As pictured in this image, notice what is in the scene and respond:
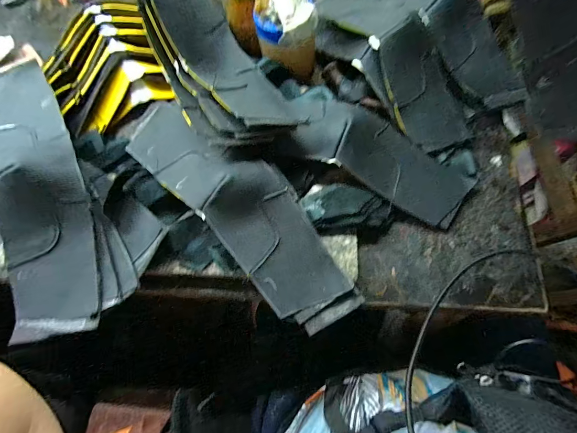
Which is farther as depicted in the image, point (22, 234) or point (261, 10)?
point (261, 10)

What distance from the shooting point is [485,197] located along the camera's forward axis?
360 mm

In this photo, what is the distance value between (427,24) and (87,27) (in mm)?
439

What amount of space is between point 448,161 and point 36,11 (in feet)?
2.30

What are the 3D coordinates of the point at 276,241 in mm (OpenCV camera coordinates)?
(-12, 26, 310)

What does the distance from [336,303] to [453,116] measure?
0.902ft

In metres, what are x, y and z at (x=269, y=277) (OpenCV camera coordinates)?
(-0.018, 0.060, 0.302)

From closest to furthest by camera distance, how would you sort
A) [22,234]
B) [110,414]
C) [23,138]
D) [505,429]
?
[505,429] < [22,234] < [23,138] < [110,414]

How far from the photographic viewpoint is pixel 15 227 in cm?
29.5

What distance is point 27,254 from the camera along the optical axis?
0.30 meters

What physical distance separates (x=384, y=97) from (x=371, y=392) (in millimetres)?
365

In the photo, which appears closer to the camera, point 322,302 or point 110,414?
point 322,302

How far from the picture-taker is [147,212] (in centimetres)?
33.9

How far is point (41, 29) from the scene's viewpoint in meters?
0.49

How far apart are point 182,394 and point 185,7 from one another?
1.707 feet

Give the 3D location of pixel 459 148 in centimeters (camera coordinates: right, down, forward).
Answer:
(21.5, -8.5, 37.1)

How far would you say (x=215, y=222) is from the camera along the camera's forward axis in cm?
30.0

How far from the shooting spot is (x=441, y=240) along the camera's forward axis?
0.34m

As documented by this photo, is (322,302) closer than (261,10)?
Yes

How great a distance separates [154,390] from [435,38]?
0.78m

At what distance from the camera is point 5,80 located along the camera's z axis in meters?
0.36

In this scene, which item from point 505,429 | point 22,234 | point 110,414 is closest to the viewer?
point 505,429

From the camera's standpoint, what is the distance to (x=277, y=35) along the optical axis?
360mm
